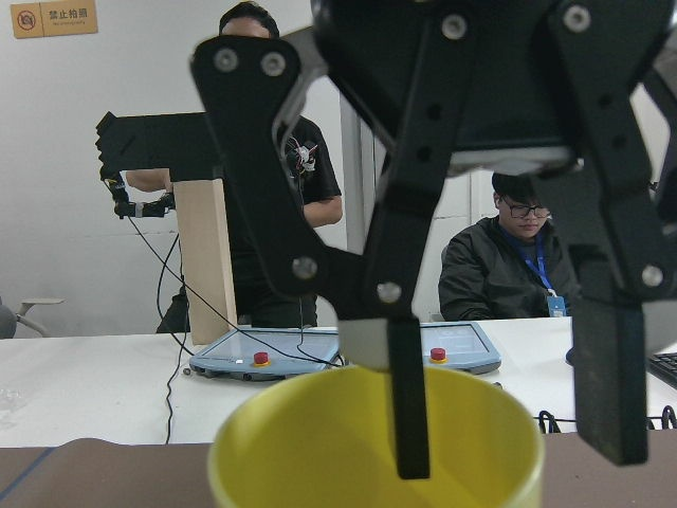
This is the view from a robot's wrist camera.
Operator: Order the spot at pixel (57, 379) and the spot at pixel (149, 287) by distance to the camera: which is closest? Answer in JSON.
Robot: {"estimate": "spot at pixel (57, 379)"}
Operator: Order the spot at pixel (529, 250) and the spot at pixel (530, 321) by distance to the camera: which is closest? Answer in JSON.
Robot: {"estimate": "spot at pixel (530, 321)"}
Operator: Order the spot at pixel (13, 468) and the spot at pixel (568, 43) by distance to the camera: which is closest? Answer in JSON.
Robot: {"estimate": "spot at pixel (568, 43)"}
